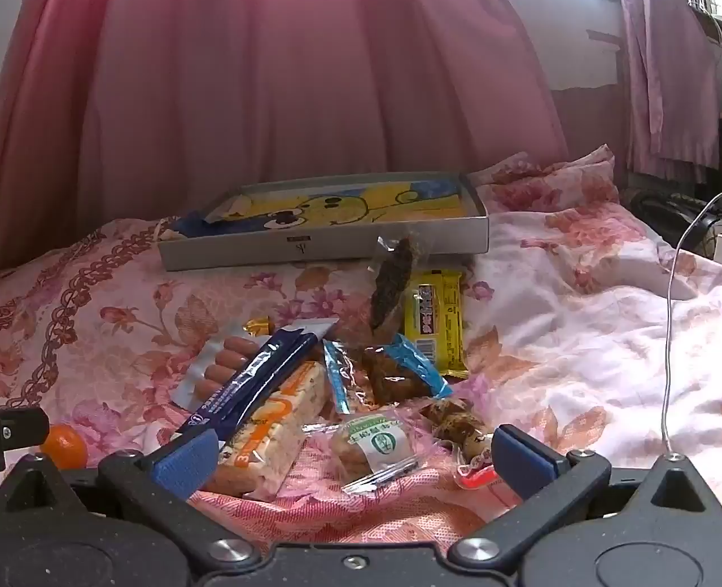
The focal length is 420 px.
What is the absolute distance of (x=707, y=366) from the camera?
0.242m

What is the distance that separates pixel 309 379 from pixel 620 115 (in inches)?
34.93

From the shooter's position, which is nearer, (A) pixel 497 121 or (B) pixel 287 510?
(B) pixel 287 510

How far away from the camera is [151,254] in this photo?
50.2 cm

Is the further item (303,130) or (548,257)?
(303,130)

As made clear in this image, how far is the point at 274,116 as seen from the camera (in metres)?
0.716

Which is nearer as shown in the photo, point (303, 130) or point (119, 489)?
point (119, 489)

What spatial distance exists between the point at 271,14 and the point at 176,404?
66.7 cm

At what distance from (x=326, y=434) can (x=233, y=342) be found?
4.94 inches

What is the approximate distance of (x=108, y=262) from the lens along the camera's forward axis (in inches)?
18.97

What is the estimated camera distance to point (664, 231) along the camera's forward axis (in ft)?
1.909

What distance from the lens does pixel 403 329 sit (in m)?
0.373

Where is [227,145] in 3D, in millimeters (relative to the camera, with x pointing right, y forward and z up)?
(-252, 744, 286)

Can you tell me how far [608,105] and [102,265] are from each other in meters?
0.984

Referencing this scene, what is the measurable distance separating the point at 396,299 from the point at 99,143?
625 millimetres

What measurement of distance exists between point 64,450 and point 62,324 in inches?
8.12

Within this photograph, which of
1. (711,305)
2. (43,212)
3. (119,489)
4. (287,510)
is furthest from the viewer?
(43,212)

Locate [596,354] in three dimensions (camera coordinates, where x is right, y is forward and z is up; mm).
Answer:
(199, 314, -48)

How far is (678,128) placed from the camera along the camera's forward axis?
0.642 m

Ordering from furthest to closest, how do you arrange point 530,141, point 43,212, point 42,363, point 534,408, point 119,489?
point 43,212 → point 530,141 → point 42,363 → point 534,408 → point 119,489

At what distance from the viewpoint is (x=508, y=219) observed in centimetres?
49.1

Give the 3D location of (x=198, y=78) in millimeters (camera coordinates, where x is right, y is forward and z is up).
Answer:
(-302, 683, 414)

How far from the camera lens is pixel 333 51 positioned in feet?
2.145
